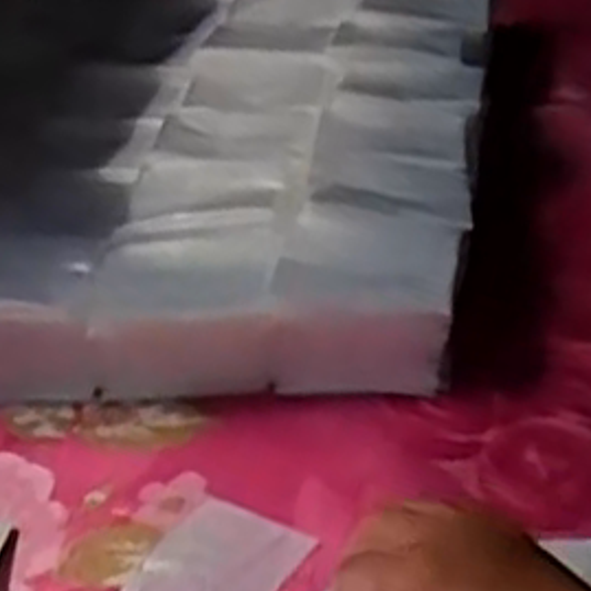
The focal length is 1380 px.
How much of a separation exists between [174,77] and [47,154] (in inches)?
4.12

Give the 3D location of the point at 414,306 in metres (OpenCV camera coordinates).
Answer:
(0.054, 0.005, 0.625)

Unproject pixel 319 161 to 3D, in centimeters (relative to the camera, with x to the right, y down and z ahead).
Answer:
(1.3, -7.0, 72.2)

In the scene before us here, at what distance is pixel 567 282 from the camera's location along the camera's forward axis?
0.724 m

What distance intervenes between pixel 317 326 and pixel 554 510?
13.8 cm

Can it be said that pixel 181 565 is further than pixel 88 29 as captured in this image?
No

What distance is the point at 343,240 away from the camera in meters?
0.663

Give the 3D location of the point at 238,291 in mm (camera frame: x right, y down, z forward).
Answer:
(-27, -2, 645)

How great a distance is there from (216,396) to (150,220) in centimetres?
9.9

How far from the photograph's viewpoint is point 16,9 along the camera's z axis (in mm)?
855

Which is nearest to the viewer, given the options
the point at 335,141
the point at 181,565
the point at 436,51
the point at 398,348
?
the point at 181,565

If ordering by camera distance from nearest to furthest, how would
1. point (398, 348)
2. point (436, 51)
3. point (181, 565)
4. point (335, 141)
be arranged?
point (181, 565)
point (398, 348)
point (335, 141)
point (436, 51)

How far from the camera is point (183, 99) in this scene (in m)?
0.804

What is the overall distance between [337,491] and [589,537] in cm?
11.3

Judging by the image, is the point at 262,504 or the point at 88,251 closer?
the point at 262,504

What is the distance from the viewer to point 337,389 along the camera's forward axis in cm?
66.1

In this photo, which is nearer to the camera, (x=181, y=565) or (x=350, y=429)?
(x=181, y=565)

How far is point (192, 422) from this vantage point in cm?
65.8

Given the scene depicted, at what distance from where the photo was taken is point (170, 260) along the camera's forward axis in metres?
0.676

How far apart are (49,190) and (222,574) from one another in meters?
0.257

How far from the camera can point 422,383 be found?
0.649 meters

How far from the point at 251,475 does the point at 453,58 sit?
31.6 centimetres

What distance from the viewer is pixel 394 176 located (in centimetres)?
70.8
